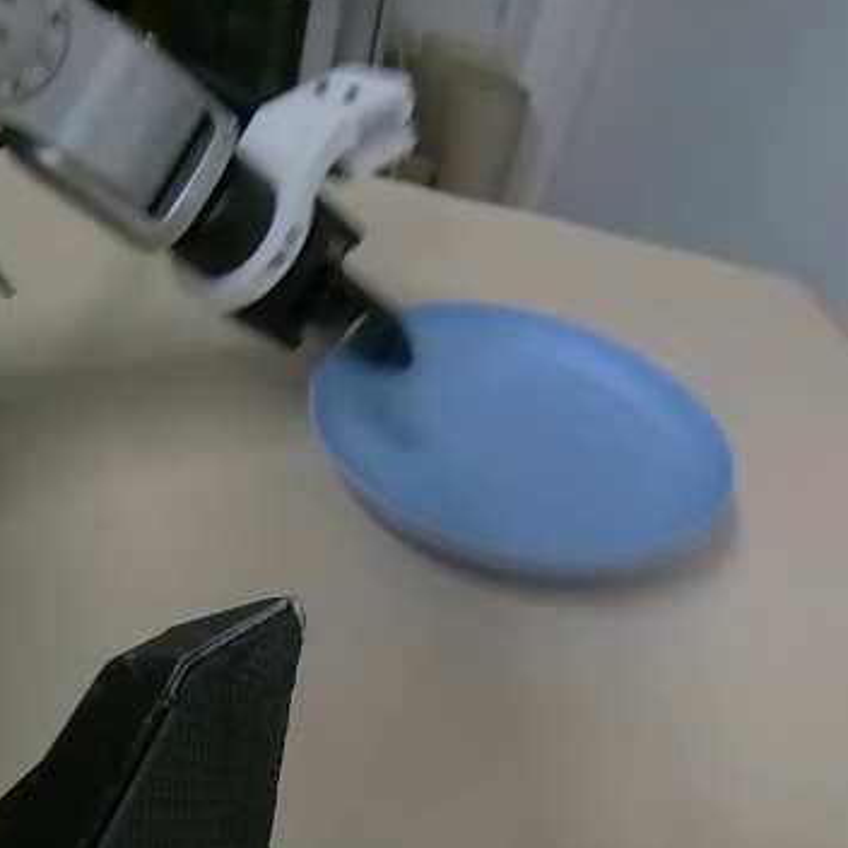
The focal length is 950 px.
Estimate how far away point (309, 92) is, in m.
0.397
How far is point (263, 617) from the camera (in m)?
0.091
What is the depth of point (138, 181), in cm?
32.9
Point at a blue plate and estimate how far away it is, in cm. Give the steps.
Pixel: (521, 437)
Edge pixels: (312, 385), (734, 505)
Size in pixels = sqrt((734 - 312)**2 + (505 - 385)**2) = 439 px
Physical size ~ 20.3 cm
Distance from the camera = focal length * physical size / size in pixels = 950 * 20.3 / 439 = 43.9 cm
